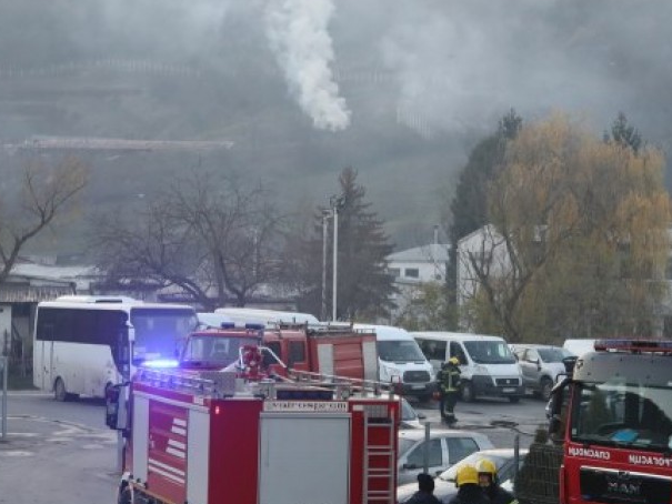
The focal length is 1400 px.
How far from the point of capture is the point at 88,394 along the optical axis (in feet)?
143

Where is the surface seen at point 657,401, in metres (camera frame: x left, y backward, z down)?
(-3.10, -13.51, 1.44)

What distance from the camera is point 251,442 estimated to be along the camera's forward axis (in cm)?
1437

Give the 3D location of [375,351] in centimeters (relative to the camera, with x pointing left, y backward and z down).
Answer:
(-86, -3018, 214)

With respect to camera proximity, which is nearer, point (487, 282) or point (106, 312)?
point (106, 312)

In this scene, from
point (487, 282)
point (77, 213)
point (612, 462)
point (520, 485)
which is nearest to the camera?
point (612, 462)

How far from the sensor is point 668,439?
43.5ft

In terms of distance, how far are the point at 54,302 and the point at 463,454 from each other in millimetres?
26517

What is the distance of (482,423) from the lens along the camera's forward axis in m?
35.8

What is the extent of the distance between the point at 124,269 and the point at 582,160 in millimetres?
20381

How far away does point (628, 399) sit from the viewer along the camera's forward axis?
13808mm

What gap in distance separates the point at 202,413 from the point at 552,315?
4422 centimetres

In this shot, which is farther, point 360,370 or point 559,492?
point 360,370

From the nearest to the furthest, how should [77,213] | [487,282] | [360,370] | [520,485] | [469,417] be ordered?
[520,485] < [360,370] < [469,417] < [487,282] < [77,213]

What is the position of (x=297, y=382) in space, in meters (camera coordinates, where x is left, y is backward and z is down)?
(0.44, -16.06, 1.49)

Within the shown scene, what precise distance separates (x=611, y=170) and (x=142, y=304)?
2701 centimetres

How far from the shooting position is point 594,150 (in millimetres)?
61649

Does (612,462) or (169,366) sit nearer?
(612,462)

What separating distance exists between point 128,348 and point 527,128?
35787mm

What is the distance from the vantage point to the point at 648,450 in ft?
44.0

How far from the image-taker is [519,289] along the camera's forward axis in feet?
190

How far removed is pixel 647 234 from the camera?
6007cm

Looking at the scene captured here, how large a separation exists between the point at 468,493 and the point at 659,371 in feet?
8.84
